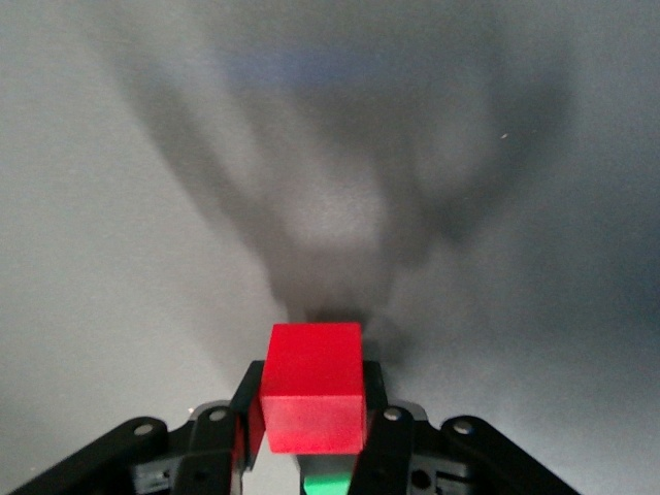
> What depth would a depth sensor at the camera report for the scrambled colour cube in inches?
No scrambled colour cube in view
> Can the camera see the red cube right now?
Yes
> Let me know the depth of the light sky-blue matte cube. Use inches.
Not in frame
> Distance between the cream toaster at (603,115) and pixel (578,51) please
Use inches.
Not in view
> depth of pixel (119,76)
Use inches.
4.9 inches
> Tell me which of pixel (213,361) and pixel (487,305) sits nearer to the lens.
Pixel (487,305)
